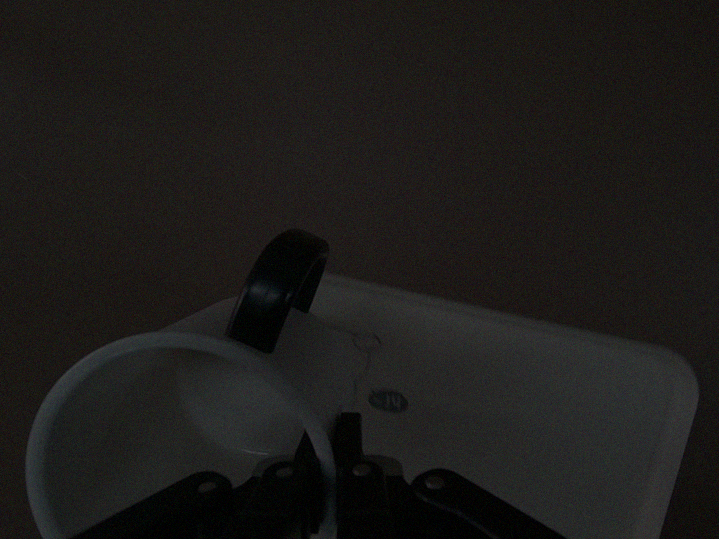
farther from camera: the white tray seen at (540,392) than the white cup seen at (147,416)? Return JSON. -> {"answer": true}
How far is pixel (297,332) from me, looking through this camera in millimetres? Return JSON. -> {"answer_mm": 156}
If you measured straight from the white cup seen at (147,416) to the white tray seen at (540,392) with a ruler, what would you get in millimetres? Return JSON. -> {"answer_mm": 250}
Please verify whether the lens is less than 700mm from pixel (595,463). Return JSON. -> {"answer": true}
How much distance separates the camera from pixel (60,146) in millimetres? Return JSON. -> {"answer_mm": 296}
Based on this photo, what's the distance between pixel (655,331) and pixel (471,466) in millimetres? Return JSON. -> {"answer_mm": 160}
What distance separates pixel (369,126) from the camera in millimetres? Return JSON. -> {"answer_mm": 293}
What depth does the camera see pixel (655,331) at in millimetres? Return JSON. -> {"answer_mm": 300}
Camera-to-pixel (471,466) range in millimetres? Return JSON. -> {"answer_mm": 309}
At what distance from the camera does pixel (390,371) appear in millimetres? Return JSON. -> {"answer_mm": 305}
